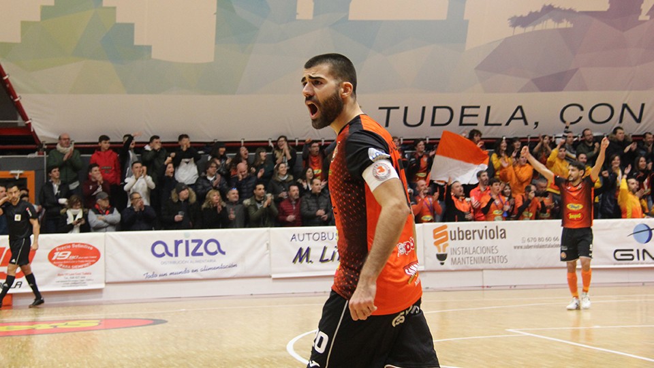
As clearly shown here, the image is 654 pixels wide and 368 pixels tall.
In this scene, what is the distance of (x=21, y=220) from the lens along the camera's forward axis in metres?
13.6

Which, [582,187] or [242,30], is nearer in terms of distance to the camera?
[582,187]

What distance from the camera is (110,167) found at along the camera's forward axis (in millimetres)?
17328

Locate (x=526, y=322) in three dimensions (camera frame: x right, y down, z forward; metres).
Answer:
(2.92, 2.03, 10.14)

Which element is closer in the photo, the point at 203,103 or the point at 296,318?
the point at 296,318

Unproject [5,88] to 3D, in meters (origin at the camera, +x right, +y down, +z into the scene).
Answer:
(-8.26, -2.46, 17.78)

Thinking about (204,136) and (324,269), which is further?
(204,136)

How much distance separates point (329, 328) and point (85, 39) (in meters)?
15.6

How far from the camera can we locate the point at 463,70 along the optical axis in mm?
19797

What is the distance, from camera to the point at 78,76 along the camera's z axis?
58.9 ft

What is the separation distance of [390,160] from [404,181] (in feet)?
0.76

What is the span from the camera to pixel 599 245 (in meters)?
16.6

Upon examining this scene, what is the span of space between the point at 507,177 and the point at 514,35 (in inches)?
158

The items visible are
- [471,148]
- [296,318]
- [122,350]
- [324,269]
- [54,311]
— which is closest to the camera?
[122,350]

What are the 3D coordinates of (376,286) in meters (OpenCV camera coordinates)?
(0.24, 0.50, 3.36)

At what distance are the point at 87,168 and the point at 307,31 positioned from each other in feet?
22.6

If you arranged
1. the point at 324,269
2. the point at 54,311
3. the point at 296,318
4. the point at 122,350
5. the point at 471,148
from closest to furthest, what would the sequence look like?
1. the point at 122,350
2. the point at 296,318
3. the point at 54,311
4. the point at 324,269
5. the point at 471,148

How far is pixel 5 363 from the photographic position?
24.1 feet

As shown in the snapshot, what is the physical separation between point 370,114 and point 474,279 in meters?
6.17

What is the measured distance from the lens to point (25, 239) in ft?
44.4

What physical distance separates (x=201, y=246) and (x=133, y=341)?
239 inches

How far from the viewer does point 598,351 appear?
7.53 meters

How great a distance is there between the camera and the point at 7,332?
32.6 ft
